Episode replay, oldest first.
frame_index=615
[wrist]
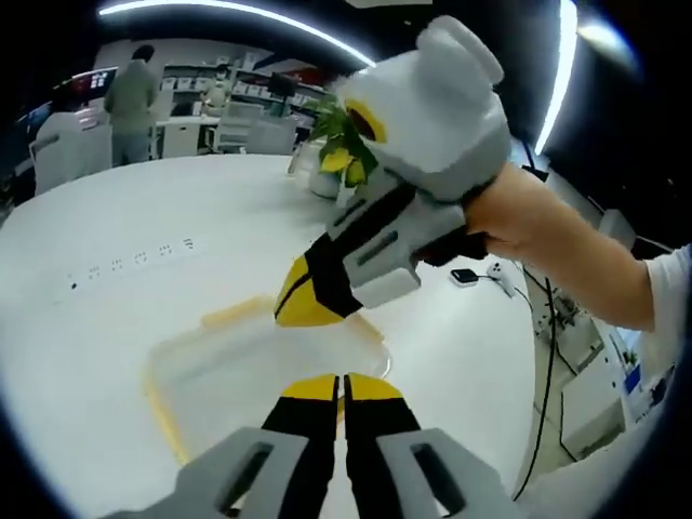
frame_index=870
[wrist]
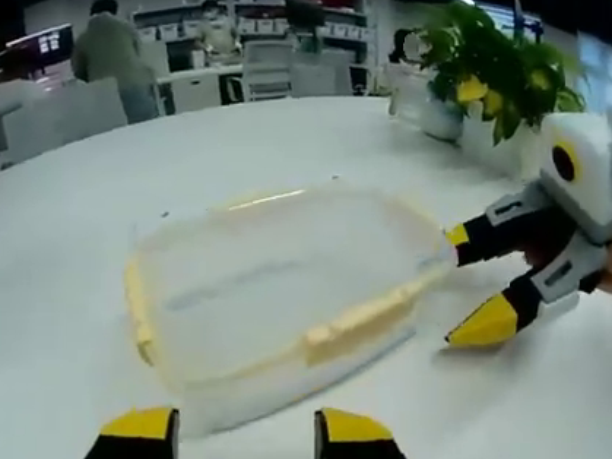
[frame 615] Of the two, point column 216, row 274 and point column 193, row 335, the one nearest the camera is point column 193, row 335.
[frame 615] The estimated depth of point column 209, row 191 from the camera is 45.9 cm.
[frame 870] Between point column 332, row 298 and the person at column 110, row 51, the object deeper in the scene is the person at column 110, row 51.
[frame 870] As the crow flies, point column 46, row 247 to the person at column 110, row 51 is 215.8 cm.
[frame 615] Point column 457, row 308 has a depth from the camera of 40.6 cm.
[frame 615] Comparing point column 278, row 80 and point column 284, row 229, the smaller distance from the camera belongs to point column 284, row 229.
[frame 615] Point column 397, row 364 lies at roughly 26.0 cm from the camera.
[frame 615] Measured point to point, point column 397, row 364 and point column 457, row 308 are 22.0 cm apart.
